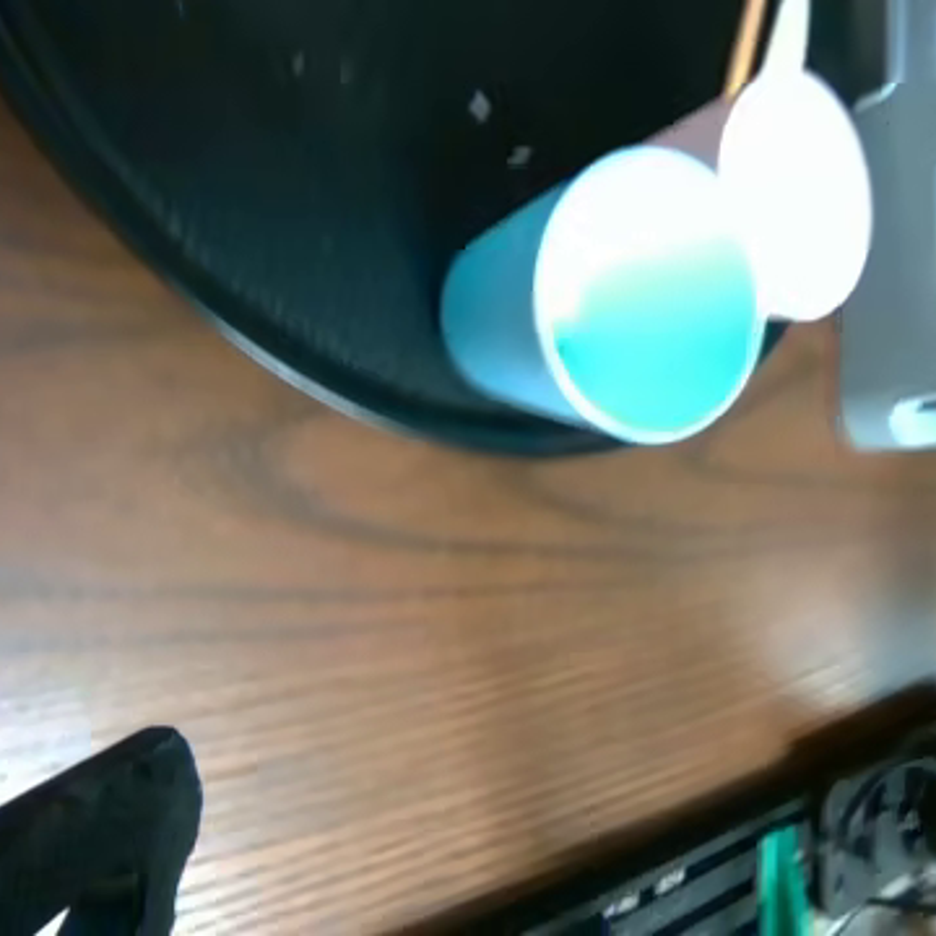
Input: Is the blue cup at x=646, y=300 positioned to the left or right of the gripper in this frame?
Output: Right
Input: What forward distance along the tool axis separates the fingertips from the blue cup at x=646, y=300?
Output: 19.6 cm
